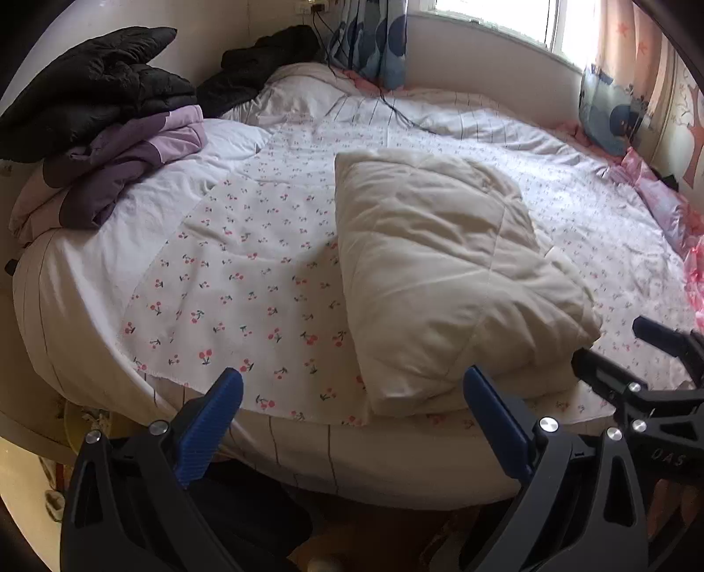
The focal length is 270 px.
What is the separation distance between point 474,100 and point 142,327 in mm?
1210

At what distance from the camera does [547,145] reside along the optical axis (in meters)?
0.661

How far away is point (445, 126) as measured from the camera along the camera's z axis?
2.238ft

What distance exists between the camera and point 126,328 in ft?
0.723

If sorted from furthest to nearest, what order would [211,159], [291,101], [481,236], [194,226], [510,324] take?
[291,101] > [211,159] > [194,226] > [481,236] > [510,324]

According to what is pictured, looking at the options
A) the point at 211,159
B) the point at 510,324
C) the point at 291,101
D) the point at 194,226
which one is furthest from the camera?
the point at 291,101

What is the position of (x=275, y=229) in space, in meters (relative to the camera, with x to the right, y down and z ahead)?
(-0.114, -0.100, 0.385)

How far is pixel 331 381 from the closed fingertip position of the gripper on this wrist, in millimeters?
113

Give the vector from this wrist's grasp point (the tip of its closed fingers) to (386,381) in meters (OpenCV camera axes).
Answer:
(0.021, 0.016, 0.028)

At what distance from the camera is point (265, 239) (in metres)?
0.366

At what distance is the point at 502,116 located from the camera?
724mm

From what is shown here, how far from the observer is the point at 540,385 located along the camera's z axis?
0.655 ft

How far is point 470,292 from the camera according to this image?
0.161m

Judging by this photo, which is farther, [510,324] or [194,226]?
[194,226]

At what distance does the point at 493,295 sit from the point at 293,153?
22.46 inches

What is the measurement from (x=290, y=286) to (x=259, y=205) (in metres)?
0.192

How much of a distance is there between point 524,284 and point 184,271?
36.2cm

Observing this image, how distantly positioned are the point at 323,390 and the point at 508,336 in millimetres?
158

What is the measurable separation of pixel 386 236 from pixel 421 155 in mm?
127

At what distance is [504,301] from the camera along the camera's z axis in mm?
155

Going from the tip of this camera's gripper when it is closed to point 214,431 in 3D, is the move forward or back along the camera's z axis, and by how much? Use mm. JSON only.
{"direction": "back", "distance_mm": 49}

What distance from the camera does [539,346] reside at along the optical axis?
6.10 inches

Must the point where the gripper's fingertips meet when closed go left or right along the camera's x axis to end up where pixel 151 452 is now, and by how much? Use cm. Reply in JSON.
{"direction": "left", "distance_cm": 5.7}

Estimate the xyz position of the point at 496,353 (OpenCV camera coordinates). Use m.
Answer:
(0.091, 0.036, 0.153)

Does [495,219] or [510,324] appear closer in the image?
[510,324]

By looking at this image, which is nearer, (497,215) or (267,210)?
(497,215)

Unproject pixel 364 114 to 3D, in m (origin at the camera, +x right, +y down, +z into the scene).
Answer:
(0.036, -0.554, 0.699)
